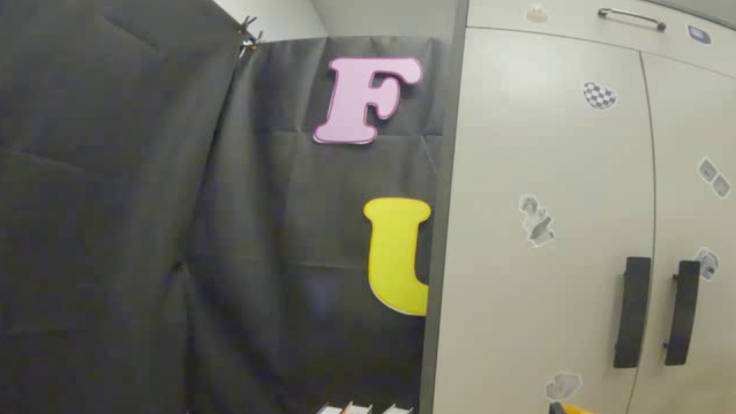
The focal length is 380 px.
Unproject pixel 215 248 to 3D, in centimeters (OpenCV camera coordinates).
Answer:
(-42.8, 12.0, 95.7)

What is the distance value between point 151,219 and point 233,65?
2.085 feet

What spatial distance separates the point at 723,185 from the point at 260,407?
1202 millimetres

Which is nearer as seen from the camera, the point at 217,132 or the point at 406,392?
the point at 406,392

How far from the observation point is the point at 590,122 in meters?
0.396

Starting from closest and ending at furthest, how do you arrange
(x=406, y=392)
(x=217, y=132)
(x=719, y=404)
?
(x=719, y=404), (x=406, y=392), (x=217, y=132)

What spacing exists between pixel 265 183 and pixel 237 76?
1.487 ft

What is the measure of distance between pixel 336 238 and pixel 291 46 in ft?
2.483

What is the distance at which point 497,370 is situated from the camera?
1.230ft

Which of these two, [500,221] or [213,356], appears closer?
[500,221]

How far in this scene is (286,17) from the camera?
194.5cm

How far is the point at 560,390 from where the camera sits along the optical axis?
0.349 meters

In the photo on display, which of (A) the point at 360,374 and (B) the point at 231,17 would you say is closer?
(A) the point at 360,374

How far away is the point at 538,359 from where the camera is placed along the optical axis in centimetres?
36.5

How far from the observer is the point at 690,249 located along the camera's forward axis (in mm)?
331

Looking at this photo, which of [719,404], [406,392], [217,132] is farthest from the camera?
[217,132]

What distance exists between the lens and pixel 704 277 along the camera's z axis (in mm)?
318

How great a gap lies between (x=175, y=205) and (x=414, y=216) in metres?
0.644

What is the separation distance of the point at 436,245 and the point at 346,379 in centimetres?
66.7

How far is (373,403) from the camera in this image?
85.7cm

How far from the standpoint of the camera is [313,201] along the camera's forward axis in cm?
98.2

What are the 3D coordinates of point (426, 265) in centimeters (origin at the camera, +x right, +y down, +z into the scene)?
(14.3, 16.6, 89.9)

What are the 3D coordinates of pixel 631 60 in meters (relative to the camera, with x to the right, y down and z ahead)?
(0.360, -0.255, 0.393)
